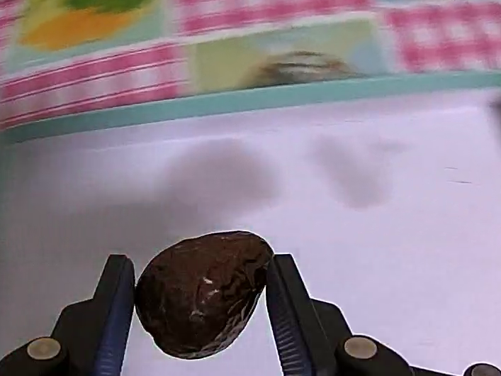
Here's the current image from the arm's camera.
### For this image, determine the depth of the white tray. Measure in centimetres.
About 19.0 cm.

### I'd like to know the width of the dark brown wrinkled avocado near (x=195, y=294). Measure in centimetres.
3.1 cm or so.

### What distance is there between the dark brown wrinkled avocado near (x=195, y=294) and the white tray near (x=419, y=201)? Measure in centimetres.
Best guess: 13.8 cm.

